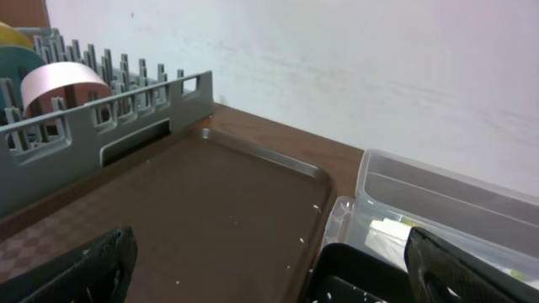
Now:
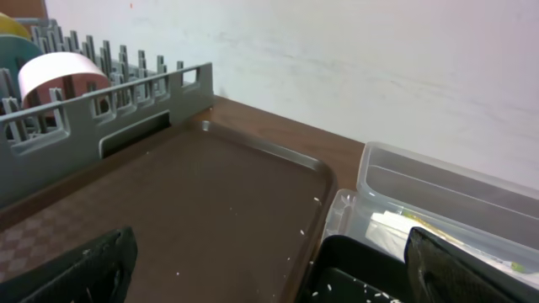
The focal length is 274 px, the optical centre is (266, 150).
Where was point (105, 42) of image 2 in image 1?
[106, 51]
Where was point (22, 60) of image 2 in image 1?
[24, 69]
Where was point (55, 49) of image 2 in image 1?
[57, 58]
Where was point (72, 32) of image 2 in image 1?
[74, 41]
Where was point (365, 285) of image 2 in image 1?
[364, 293]
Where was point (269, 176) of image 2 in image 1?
[269, 183]
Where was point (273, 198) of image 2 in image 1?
[272, 205]
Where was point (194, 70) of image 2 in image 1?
[194, 78]
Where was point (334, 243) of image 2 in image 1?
[333, 251]
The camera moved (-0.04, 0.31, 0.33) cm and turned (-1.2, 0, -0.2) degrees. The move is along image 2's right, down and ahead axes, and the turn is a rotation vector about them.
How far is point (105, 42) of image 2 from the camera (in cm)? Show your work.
Match in image 1: (106, 51)
Lens distortion: small
Without the rotation = (106, 51) rotated by (1.2, 0, 0.2) degrees = (105, 44)
Parallax in y = 44 − 42 = 2 px, too small to triangulate
Depth by eye ≈ 64.3 cm
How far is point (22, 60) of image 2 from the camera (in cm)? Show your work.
Match in image 1: (24, 69)
Lens distortion: small
Without the rotation = (24, 69) rotated by (1.2, 0, 0.2) degrees = (23, 62)
Parallax in y = 62 − 60 = 2 px, too small to triangulate
Depth by eye ≈ 43.0 cm
